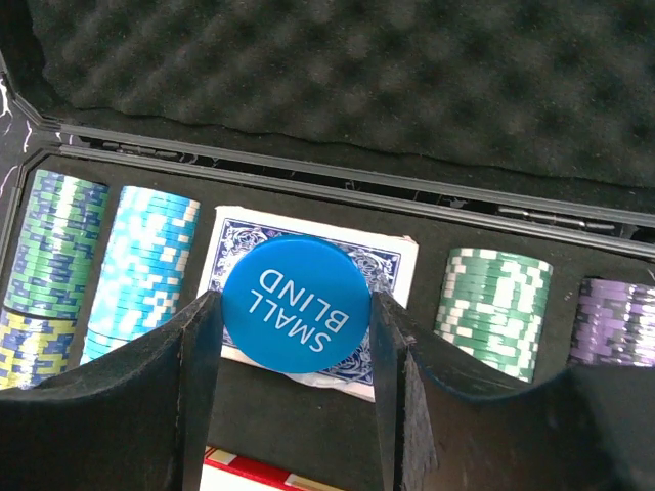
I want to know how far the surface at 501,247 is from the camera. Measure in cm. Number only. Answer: 17.8
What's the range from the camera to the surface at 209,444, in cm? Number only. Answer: 19.4
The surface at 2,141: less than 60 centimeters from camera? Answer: yes
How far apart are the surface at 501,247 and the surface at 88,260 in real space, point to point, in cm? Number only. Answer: 19.1
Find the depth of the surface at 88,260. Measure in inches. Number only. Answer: 8.5
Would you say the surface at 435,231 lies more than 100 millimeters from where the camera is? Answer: yes
